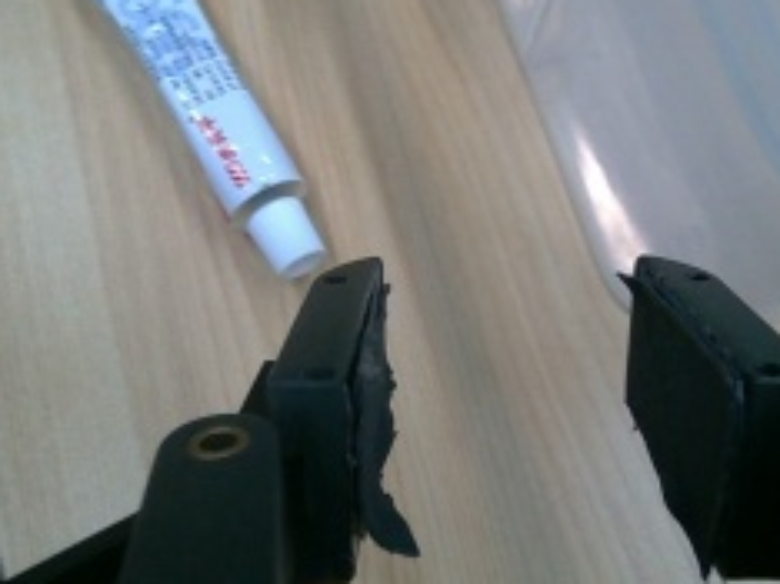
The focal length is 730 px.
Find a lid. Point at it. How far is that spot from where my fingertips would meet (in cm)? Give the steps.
Where the fingertips would meet: at (505, 306), depth ~ 11.2 cm
Lid: at (281, 228), depth ~ 17.6 cm
Forward = object depth - fingertip depth = 17.6 - 11.2 = 6.4 cm
Right of the fingertips ~ -4.9 cm
Down from the fingertips ~ -1.5 cm
Total distance = sqrt(forward**2 + right**2 + down**2) = sqrt(6.4**2 + (-4.9)**2 + (-1.5)**2) = 8.2 cm
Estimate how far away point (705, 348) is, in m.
0.077
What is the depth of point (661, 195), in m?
0.210
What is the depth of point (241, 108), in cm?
18.2
